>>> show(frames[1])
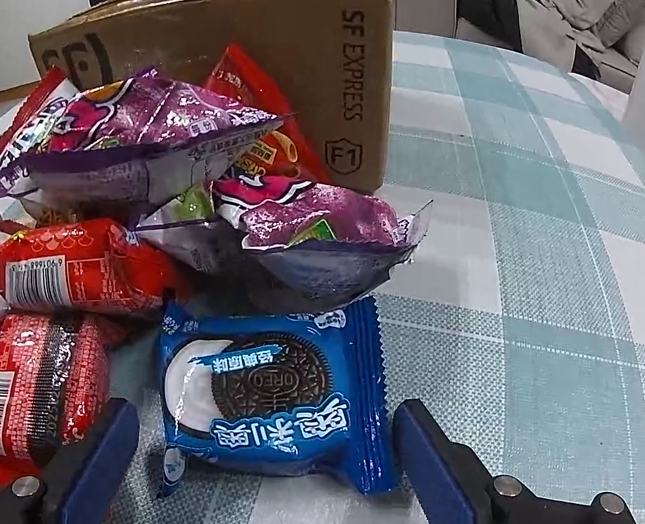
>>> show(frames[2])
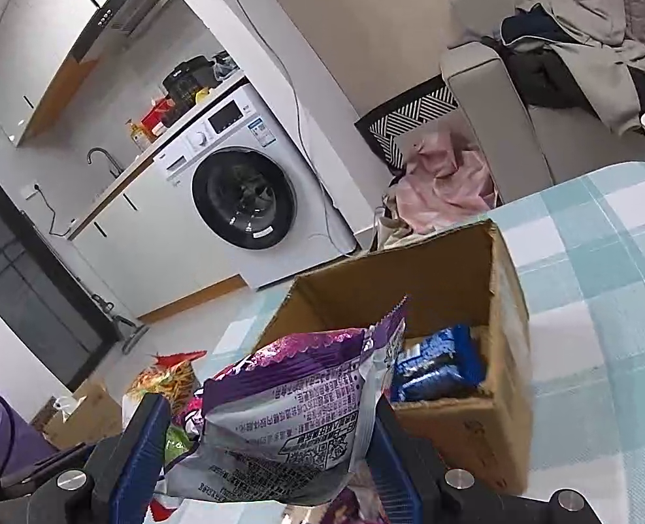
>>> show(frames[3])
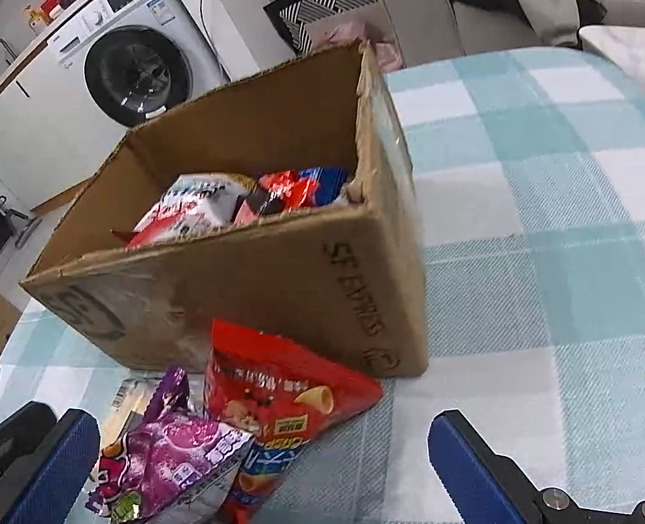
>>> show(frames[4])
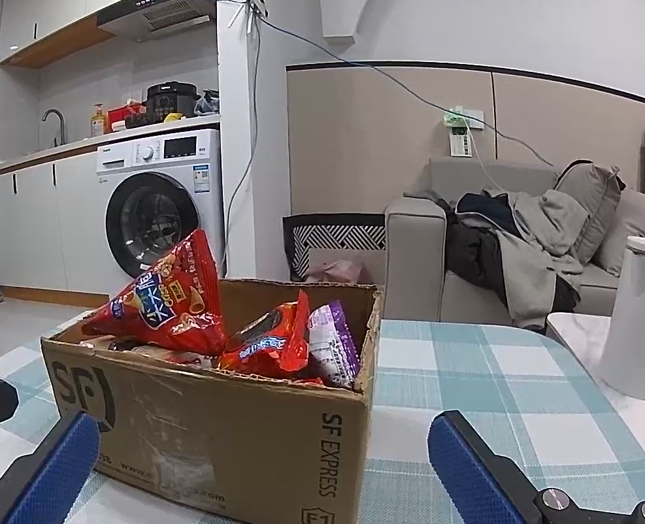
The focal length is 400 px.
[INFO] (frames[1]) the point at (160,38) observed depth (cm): 16.5
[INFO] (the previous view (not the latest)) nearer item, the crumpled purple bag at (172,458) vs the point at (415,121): crumpled purple bag at (172,458)
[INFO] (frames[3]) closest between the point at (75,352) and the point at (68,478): point at (68,478)
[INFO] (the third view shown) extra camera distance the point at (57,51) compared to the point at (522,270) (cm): 116.4
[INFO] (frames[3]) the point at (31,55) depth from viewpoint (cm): 143.3
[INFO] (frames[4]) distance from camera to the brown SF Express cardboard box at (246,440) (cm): 18.0
